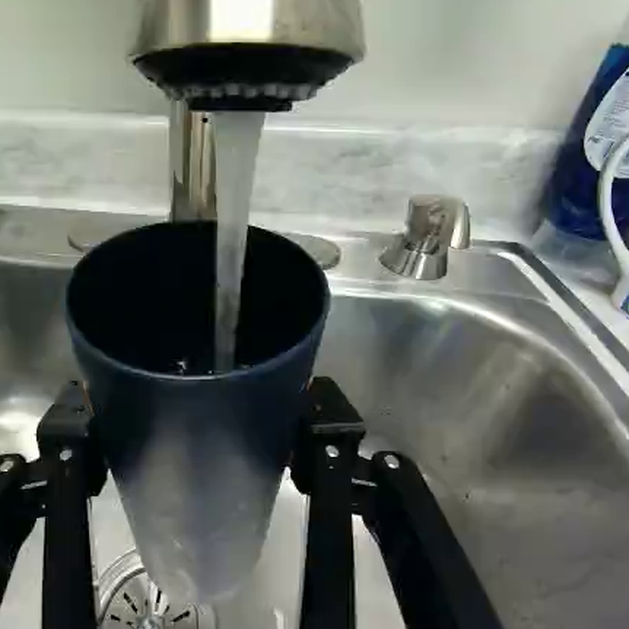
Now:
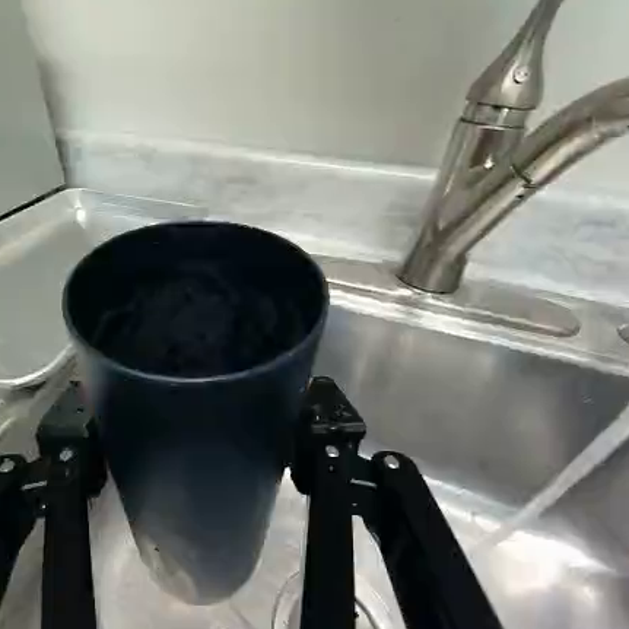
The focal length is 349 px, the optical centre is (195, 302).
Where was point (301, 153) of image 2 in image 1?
[75, 112]
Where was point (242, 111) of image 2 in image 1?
[1, 68]
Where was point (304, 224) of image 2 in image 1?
[101, 191]
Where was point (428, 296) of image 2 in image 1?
hidden
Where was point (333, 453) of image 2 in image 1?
on the gripper
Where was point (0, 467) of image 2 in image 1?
on the gripper
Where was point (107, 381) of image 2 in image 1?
on the gripper
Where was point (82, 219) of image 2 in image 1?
out of view
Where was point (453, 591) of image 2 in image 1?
on the gripper
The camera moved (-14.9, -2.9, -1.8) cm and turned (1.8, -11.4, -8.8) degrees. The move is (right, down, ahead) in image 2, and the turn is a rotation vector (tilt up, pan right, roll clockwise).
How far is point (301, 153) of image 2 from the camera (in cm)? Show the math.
Match in image 1: (75, 112)
Lens distortion: small
Corrected for the turn = (75, 112) rotated by (-1.8, 11.4, 8.8) degrees = (177, 123)
Parallax in x = 177 - 301 = -124 px
Pixels from centre = 177 - 195 = -18 px
Depth = (focal length · move right - pixels from centre · move ahead) / parallax = (349 · (-14.9) - (-18) · (-1.8)) / (-124) = (-5200.1 - 32.4) / (-124) = -5232.5 / (-124) = 42.2 cm
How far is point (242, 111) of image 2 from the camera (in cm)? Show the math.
Match in image 1: (1, 68)
Lens distortion: small
Corrected for the turn = (1, 68) rotated by (-1.8, 11.4, 8.8) degrees = (119, 81)
Parallax in x = 119 - 242 = -123 px
Pixels from centre = 119 - 195 = -76 px
Depth = (focal length · move right - pixels from centre · move ahead) / parallax = (349 · (-14.9) - (-76) · (-1.8)) / (-123) = (-5200.1 - 136.8) / (-123) = -5336.9 / (-123) = 43.4 cm
